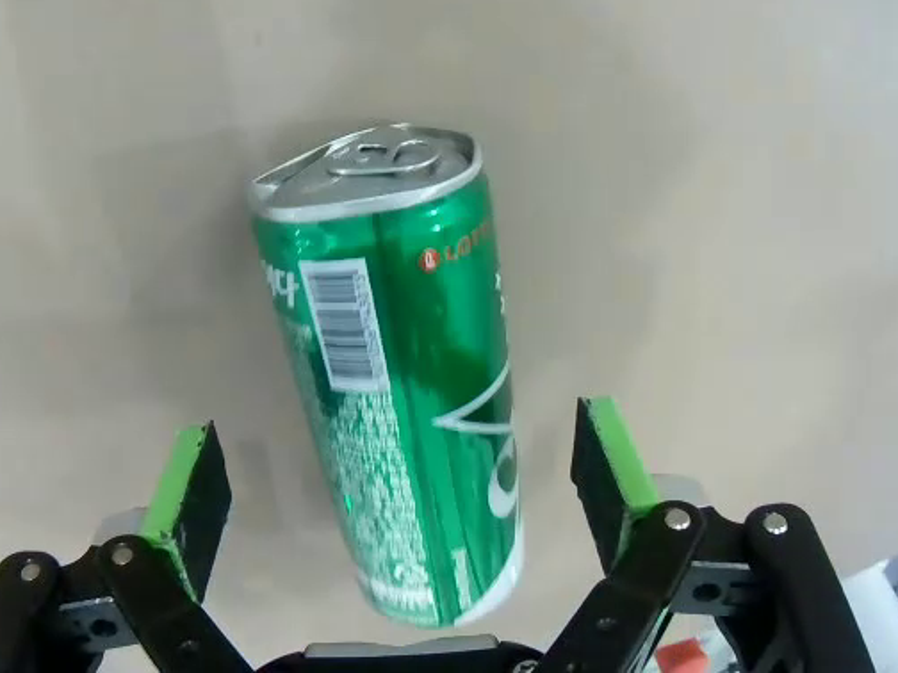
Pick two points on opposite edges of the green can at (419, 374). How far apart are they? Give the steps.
Real size ≈ 4.6 cm
Opposite edges: (302, 395), (507, 360)
Size in pixels = sqrt((507 - 302)^2 + (395 - 360)^2) = 208 px
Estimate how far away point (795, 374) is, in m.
0.201
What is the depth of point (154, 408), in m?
0.186
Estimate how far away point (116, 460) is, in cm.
19.3
